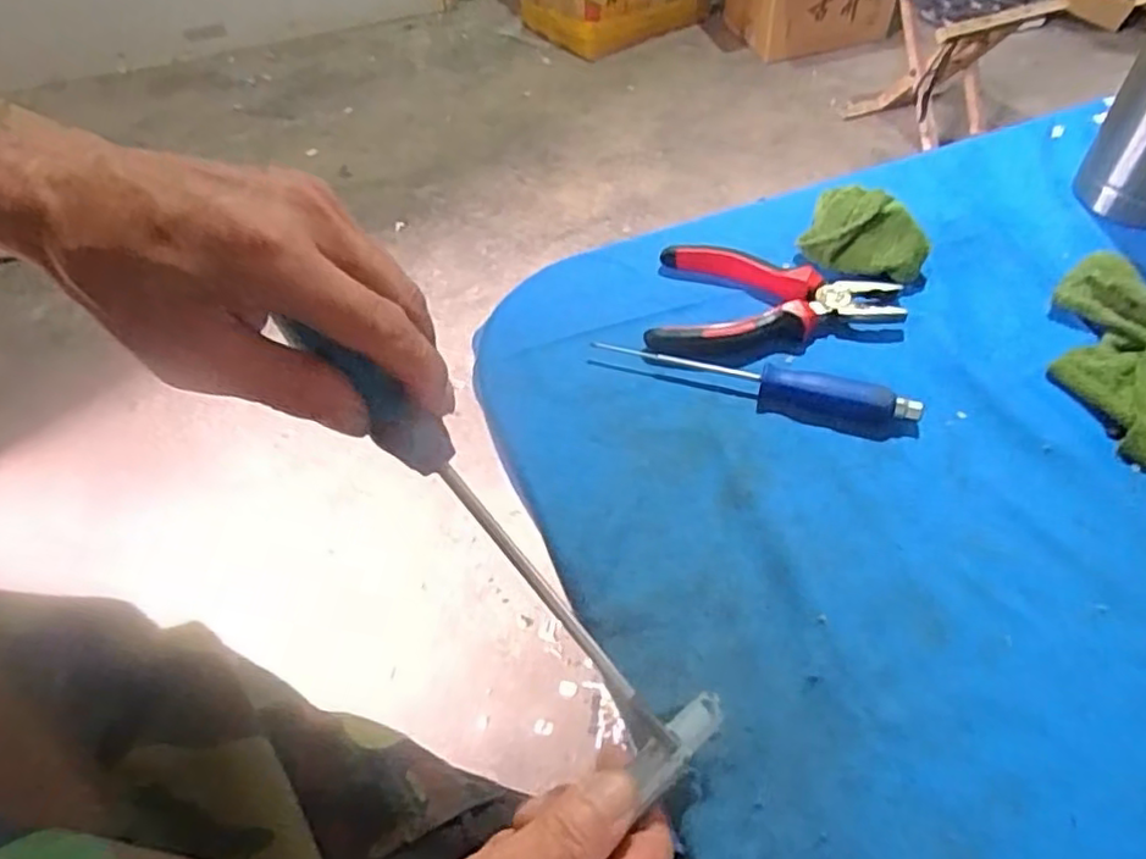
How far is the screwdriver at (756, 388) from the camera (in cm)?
44.3
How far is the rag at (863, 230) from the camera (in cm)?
50.1
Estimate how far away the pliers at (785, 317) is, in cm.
46.9
